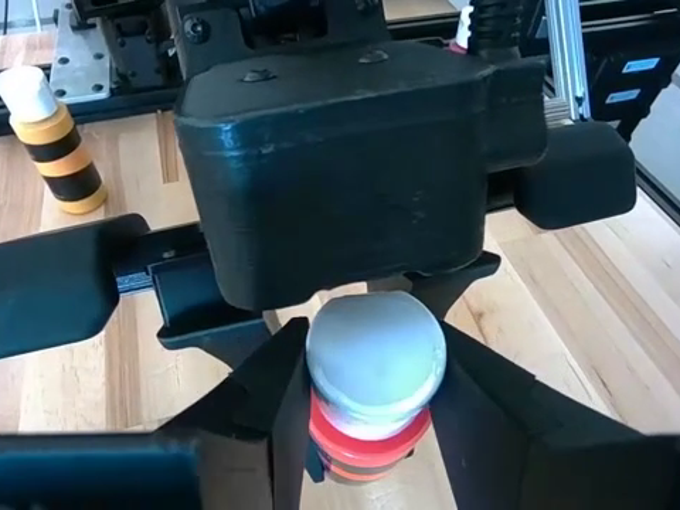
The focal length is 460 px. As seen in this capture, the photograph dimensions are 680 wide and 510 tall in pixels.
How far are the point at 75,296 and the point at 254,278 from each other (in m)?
0.065

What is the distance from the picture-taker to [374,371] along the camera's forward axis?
87 mm

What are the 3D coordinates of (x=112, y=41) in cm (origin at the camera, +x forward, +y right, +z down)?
(36.2, -18.3, -17.1)

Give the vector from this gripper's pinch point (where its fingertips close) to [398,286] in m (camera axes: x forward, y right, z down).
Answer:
(0.026, 0.011, -0.011)

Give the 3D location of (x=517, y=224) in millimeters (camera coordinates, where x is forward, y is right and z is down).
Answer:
(339, 130, -22)

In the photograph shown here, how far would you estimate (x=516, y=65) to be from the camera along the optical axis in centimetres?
6.7

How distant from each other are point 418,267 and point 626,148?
0.301 ft

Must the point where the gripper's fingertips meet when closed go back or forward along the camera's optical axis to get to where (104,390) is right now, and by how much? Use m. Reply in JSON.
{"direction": "forward", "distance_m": 0.138}

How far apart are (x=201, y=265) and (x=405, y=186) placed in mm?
72

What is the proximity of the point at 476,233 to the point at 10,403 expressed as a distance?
0.273 metres

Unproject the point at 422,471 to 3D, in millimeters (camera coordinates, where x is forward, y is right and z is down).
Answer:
(231, 42, 109)

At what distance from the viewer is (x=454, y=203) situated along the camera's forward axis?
0.071 meters

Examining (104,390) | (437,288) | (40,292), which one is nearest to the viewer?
(40,292)

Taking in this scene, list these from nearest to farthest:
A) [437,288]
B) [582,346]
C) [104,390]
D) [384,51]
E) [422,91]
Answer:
[422,91] → [384,51] → [437,288] → [104,390] → [582,346]

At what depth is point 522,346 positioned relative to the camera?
0.277 metres

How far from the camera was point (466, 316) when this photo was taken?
11.37 inches

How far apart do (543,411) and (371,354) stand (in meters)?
0.033

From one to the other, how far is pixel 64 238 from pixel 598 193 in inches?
5.61

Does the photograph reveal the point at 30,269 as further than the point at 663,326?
No

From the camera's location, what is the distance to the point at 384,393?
0.085 meters

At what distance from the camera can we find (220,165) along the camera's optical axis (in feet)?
0.197

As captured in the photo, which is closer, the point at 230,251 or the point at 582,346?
the point at 230,251

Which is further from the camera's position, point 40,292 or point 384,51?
point 40,292

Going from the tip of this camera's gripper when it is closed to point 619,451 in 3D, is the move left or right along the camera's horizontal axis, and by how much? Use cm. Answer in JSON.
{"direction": "right", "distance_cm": 2.0}

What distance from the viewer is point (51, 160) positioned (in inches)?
11.35

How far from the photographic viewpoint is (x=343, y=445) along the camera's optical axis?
102 millimetres

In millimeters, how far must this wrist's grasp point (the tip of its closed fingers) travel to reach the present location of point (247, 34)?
79
